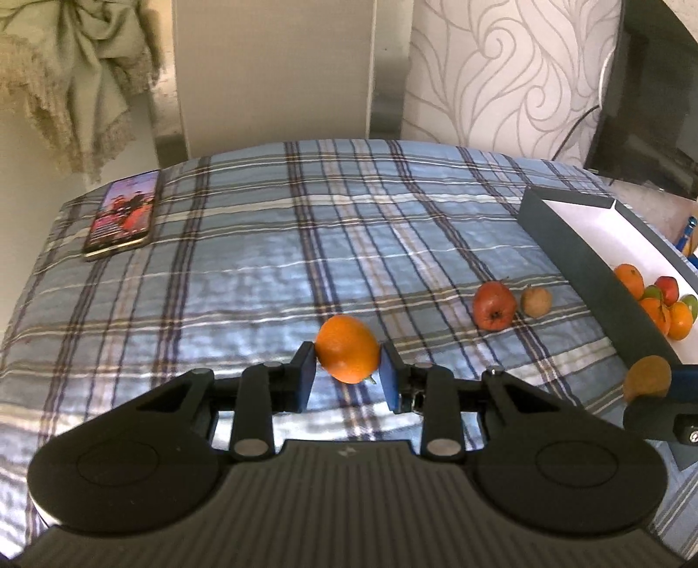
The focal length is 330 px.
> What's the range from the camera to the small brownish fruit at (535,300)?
20.2 centimetres
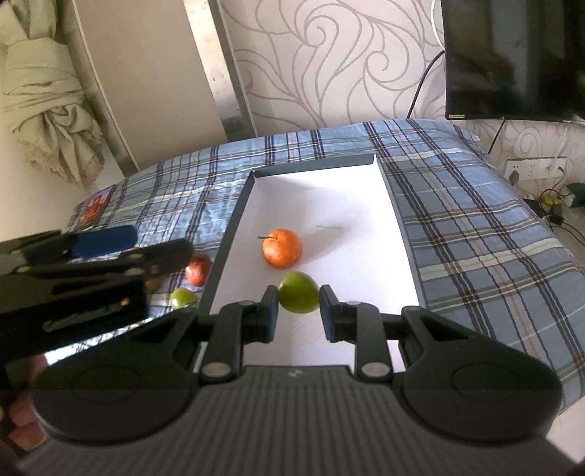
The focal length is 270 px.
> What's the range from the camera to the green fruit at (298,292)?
14.4 centimetres
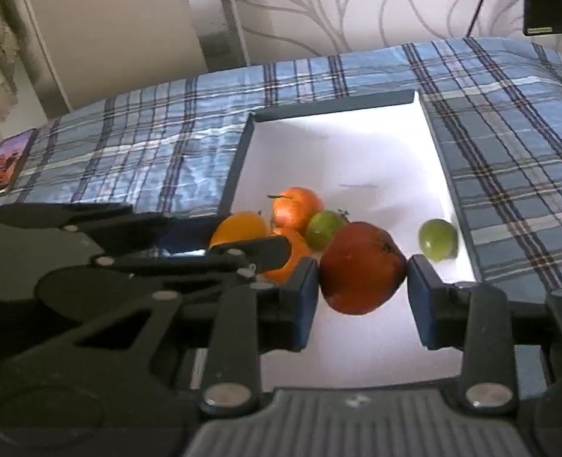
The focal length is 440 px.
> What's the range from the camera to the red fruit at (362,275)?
13.6 centimetres
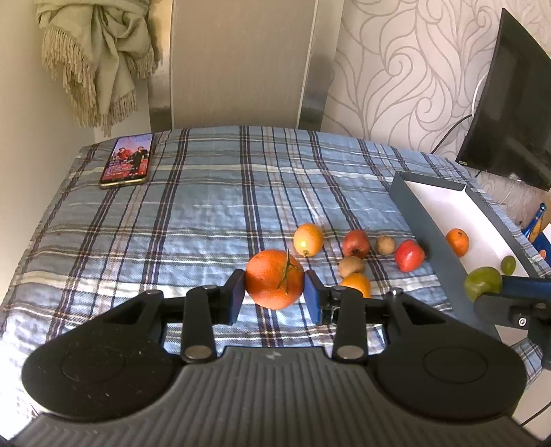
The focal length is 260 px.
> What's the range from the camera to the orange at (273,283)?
13.7 centimetres
